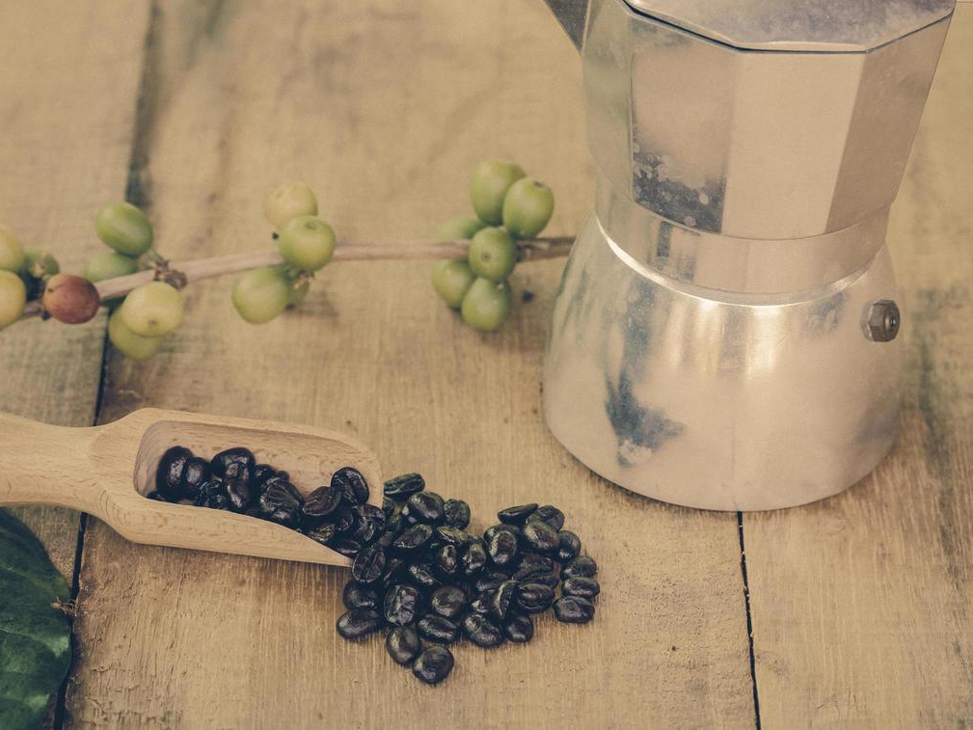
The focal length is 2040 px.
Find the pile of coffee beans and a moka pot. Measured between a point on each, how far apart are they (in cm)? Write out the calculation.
Pile of coffee beans: at (408, 554), depth: about 54.1 cm
Moka pot: at (770, 156), depth: about 49.6 cm
Gap across the image: about 13.7 cm
Depth gap = 54.1 - 49.6 = 4.5 cm
Straight-line distance = sqrt(gap across the image^2 + depth gap^2) = sqrt(13.7^2 + 4.5^2) = 14.4 cm
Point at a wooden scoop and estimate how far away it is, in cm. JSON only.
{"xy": [132, 468], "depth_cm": 54.4}
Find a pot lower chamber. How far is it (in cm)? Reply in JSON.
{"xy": [721, 380], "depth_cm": 53.6}
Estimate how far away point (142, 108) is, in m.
0.681
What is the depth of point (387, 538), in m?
0.543
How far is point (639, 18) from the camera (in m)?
0.485
